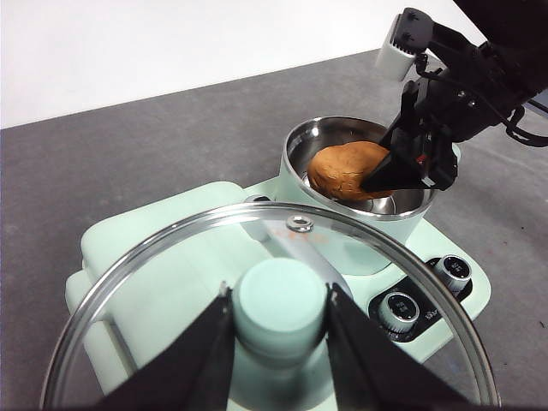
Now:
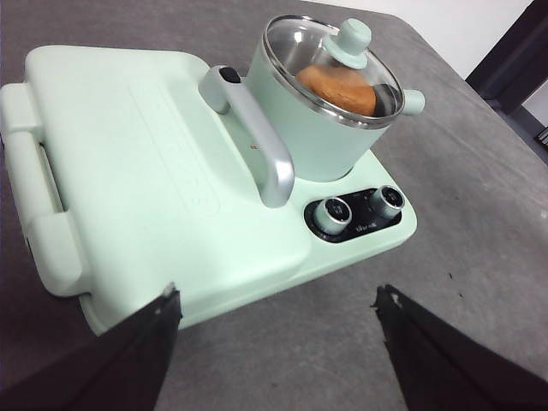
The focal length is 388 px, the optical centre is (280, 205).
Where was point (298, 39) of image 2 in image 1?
[315, 134]
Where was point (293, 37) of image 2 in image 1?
[311, 133]
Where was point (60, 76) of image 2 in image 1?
[114, 252]
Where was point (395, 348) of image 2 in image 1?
on the gripper
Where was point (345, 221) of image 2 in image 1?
[413, 318]
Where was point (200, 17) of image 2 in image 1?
[219, 119]
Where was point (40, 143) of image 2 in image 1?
[111, 323]
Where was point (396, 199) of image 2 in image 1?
[461, 270]
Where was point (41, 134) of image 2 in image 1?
[110, 317]
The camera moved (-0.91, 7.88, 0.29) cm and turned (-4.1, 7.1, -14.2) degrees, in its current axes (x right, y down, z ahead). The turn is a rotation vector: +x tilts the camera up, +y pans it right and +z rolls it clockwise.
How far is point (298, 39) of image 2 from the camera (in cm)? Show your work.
Match in image 1: (315, 134)
Lens distortion: small
With the camera's turn undone = (315, 134) rotated by (4.1, -7.1, 14.2) degrees = (287, 111)
Shift in y = 111 − 39 = 72 px
Pixels from centre = 111 − 205 = -94 px
Depth = (focal length × move down − pixels from centre × move ahead) ÷ shift = (388 × 7.88 − (-94) × 0.29) ÷ 72 = (3057.44 − (-27.26)) ÷ 72 = 3084.7 ÷ 72 = 42.8 cm
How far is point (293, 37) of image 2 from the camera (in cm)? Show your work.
Match in image 1: (311, 133)
Lens distortion: small
With the camera's turn undone = (311, 133) rotated by (4.1, -7.1, 14.2) degrees = (284, 109)
Shift in y = 109 − 37 = 72 px
Pixels from centre = 109 − 205 = -96 px
Depth = (focal length × move down − pixels from centre × move ahead) ÷ shift = (388 × 7.88 − (-96) × 0.29) ÷ 72 = (3057.44 − (-27.84)) ÷ 72 = 3085.28 ÷ 72 = 42.9 cm
